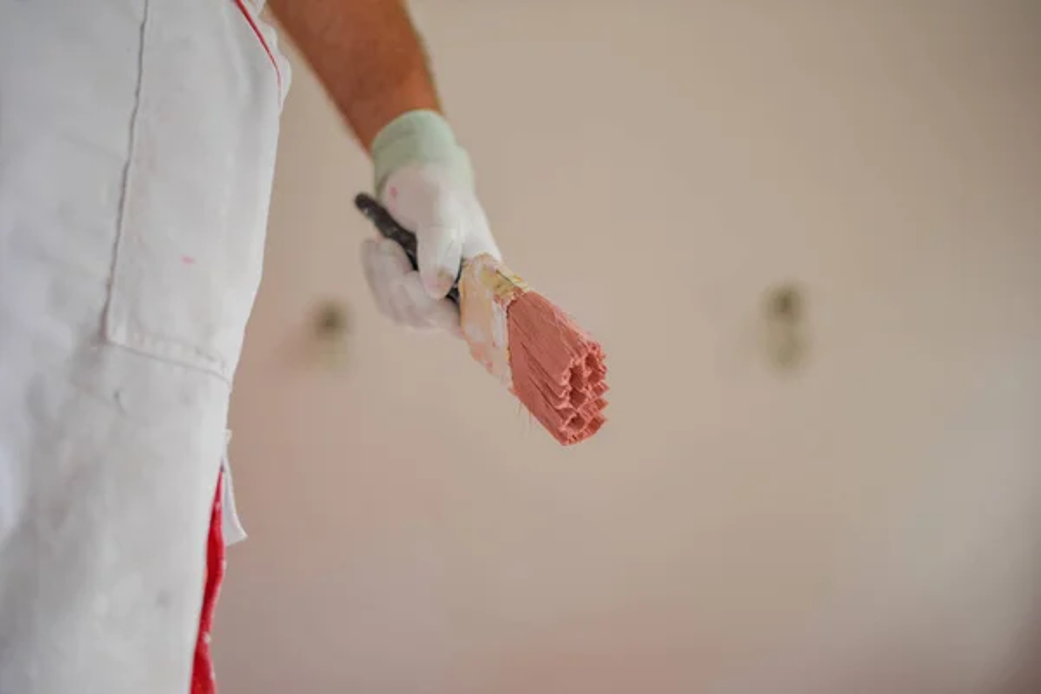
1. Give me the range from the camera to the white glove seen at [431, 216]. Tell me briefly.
85.3 cm.
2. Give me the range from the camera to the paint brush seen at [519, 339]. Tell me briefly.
72.9 cm.
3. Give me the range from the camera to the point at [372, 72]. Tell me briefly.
85.5 cm.
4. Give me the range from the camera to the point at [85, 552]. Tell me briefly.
57.5 cm.
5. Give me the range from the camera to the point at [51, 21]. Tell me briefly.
58.9 cm.
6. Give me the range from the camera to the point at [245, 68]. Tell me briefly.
68.5 cm.
